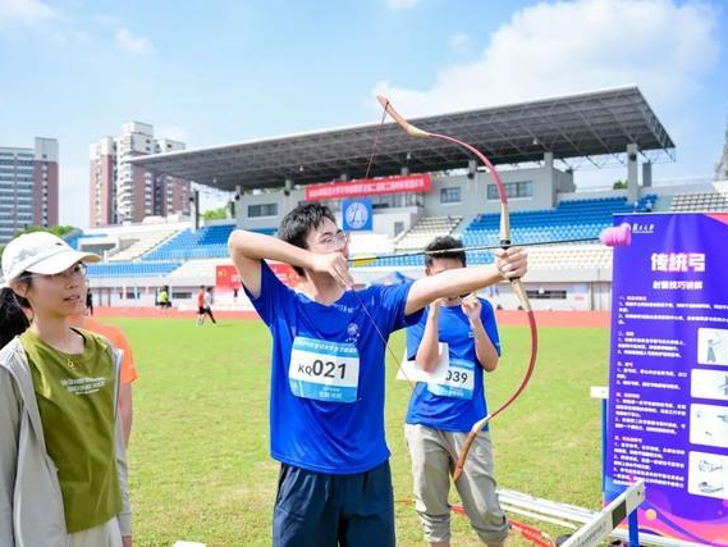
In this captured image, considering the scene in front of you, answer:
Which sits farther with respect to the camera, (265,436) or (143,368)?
(143,368)

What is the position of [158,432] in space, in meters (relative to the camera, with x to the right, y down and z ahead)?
(-2.28, 1.76, 6.75)

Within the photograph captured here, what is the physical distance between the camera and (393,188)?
37314mm

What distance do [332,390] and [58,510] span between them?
0.95 m

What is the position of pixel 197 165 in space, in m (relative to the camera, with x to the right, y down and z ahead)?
(-11.31, -7.31, 41.42)

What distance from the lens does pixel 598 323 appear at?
22.5 m

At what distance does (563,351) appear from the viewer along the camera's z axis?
536 inches

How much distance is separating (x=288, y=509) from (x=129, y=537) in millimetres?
622

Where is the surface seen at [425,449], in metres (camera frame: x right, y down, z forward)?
(0.33, 0.95, 3.28)

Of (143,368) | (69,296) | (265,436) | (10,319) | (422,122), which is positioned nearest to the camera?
(69,296)

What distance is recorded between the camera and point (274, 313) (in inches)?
94.7

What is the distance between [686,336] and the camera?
369 centimetres

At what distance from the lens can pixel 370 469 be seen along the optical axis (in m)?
2.23

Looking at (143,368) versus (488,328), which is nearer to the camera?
(488,328)

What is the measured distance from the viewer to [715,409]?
3.62m

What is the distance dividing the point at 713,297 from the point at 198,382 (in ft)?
27.1

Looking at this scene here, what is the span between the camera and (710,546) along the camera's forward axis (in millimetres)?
3568

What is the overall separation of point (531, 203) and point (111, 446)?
34.8 meters

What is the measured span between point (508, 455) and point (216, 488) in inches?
105

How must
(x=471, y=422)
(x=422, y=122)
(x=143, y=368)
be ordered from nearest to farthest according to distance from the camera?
(x=471, y=422), (x=143, y=368), (x=422, y=122)

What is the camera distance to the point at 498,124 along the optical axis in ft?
100

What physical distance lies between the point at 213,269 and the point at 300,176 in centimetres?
889

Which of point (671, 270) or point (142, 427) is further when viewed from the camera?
point (142, 427)
